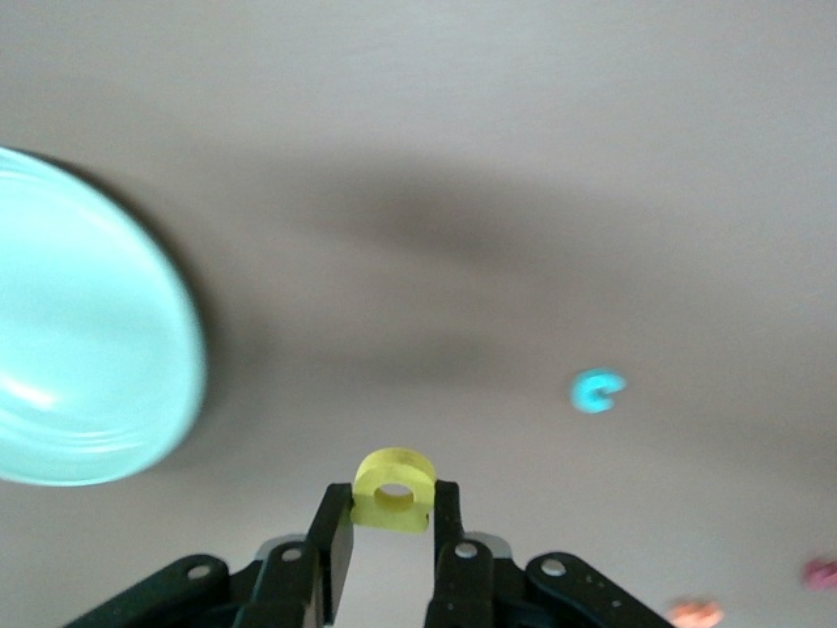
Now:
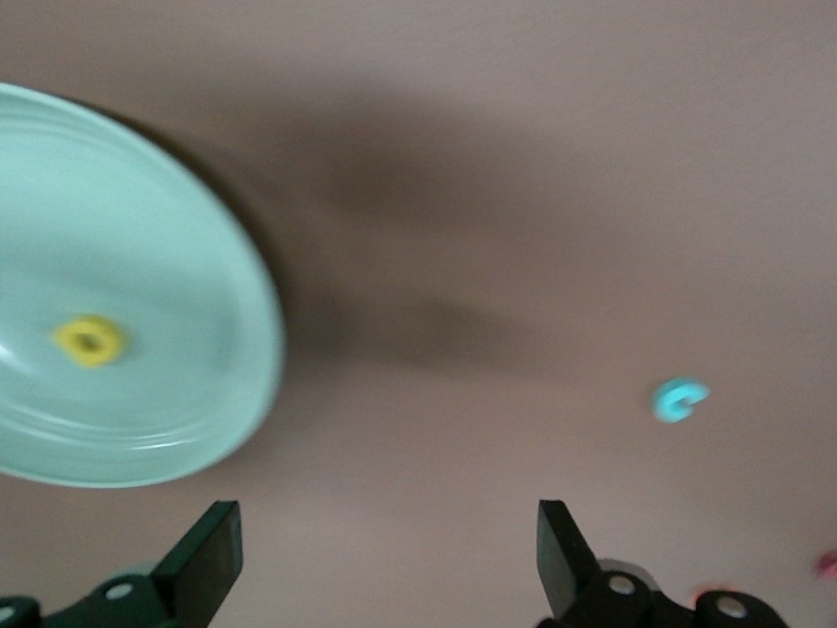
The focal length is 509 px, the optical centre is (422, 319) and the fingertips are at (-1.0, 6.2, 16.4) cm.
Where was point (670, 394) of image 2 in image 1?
[587, 382]
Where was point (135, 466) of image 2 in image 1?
[90, 466]
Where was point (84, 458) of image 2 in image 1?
[51, 460]
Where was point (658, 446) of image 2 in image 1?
[578, 436]
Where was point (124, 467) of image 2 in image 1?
[81, 467]
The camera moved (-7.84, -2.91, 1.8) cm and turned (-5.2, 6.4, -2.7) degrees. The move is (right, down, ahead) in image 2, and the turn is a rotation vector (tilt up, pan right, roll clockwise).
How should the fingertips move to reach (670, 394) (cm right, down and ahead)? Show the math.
In image 1: (587, 382)
Lens distortion: small
With the camera's turn undone = (587, 382) rotated by (5.2, -6.4, 2.7) degrees = (523, 340)
Disparity in x = 523 − 670 = -147 px
Pixels from centre = 523 − 422 = 101 px
Depth = (focal length × move right − pixels from centre × move ahead) / disparity = (509 × (-7.84) − 101 × 1.8) / (-147) = (-3990.56 − 181.8) / (-147) = -4172.36 / (-147) = 28.4 cm
Right of the camera ≈ 14.0 cm
Down from the camera ≈ 4.2 cm
From the fingertips = (right, down, depth) − fingertips = (14.0, 4.2, 28.4) − (-1.0, 6.2, 16.4) = (15.0, -2.0, 12.0) cm
Would the fingertips close on that exact spot? no
